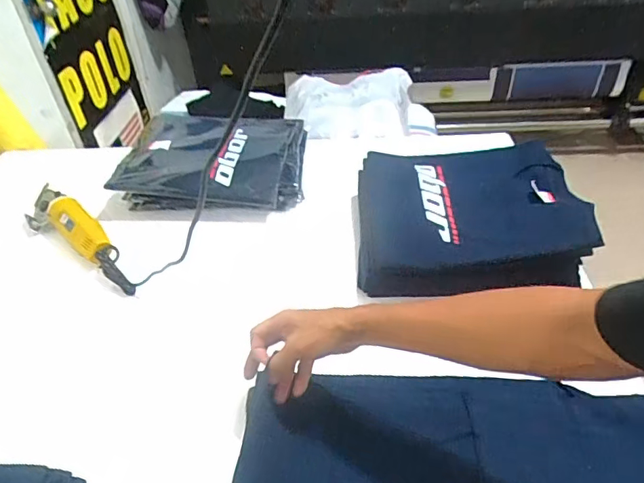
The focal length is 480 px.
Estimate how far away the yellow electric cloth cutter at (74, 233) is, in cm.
88.1
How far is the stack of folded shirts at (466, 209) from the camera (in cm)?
81.8
